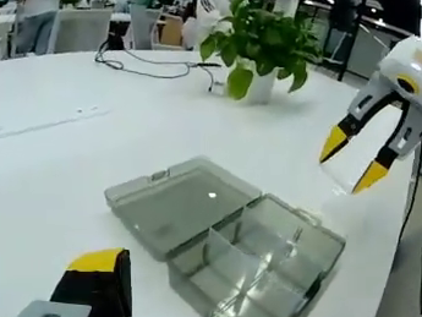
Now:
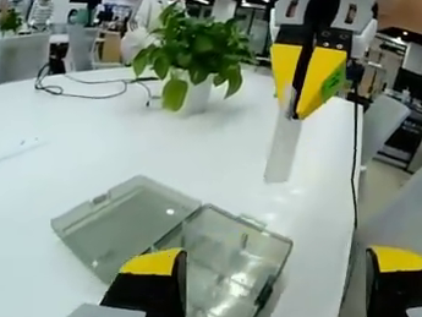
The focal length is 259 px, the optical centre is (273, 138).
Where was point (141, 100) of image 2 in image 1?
[203, 85]
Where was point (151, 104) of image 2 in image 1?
[213, 90]
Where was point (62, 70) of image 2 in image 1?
[122, 47]
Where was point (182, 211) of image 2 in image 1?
[242, 197]
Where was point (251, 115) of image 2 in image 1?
[313, 112]
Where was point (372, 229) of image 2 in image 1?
[415, 242]
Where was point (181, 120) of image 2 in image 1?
[243, 108]
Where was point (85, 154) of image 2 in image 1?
[144, 130]
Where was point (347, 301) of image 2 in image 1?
[381, 311]
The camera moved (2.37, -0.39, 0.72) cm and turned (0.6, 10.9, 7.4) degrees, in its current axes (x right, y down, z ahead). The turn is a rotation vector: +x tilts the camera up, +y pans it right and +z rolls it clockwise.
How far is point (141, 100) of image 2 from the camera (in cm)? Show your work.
In image 1: (203, 85)
Lens distortion: too large to triangulate
Depth: about 72.1 cm
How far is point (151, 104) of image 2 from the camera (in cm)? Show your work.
In image 1: (213, 90)
Lens distortion: too large to triangulate
Depth: about 71.3 cm
